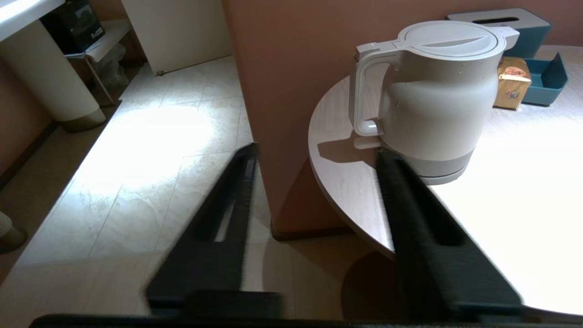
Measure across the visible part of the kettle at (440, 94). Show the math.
Actual span ≈ 17.4 cm
Edge pixels: (356, 63), (489, 113)
Span in the image = √((489 - 356)² + (113 - 63)²) = 142 px
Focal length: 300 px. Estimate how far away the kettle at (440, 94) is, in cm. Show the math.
Depth = focal length · actual span / span in the image = 300 · 17.4 / 142 = 36.8 cm
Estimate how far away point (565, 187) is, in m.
0.402
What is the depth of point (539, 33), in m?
0.576
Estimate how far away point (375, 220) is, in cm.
38.6
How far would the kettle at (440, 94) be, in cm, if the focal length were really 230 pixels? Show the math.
Depth = focal length · actual span / span in the image = 230 · 17.4 / 142 = 28.2 cm
